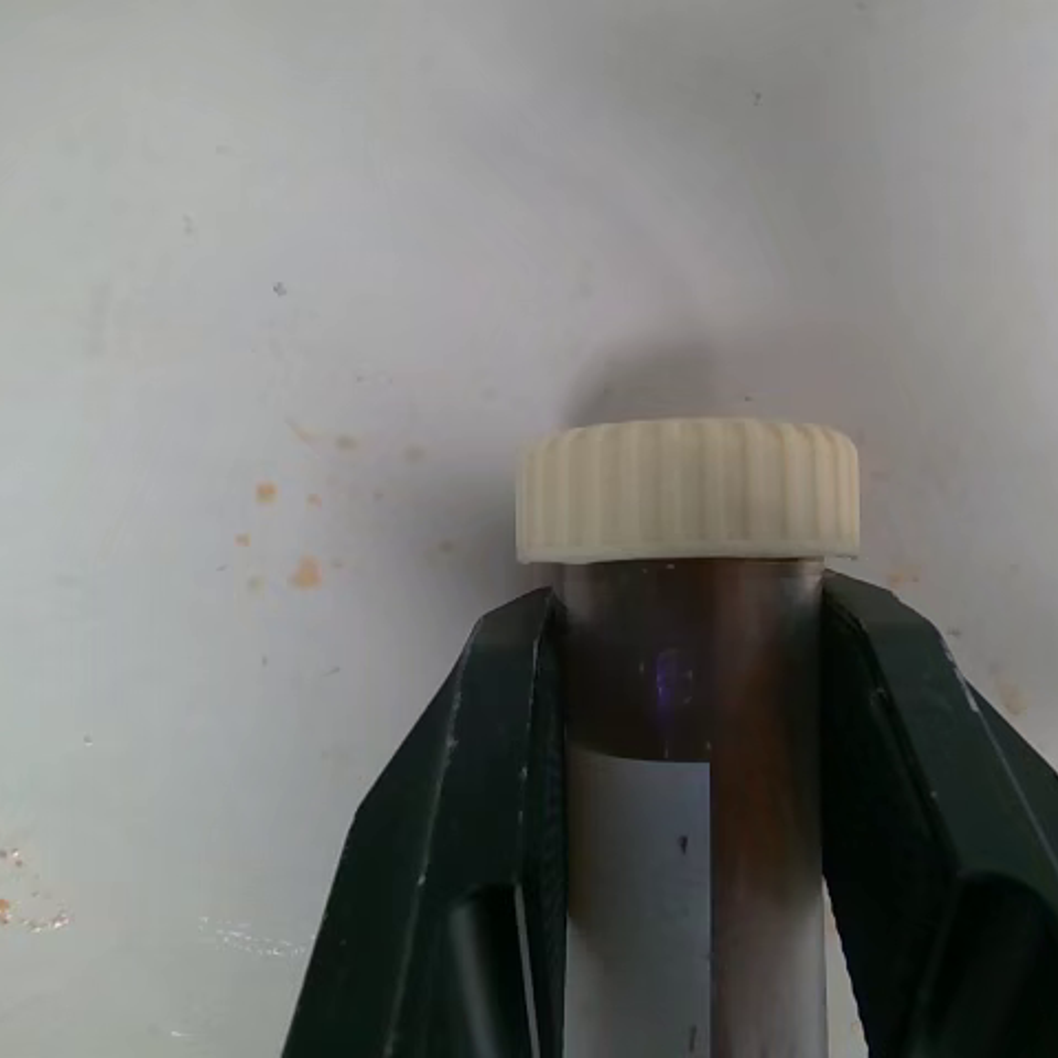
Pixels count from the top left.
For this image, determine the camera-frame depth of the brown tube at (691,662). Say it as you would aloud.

Eight centimetres

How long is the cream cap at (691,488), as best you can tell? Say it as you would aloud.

Three centimetres

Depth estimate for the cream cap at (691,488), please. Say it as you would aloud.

Eight centimetres

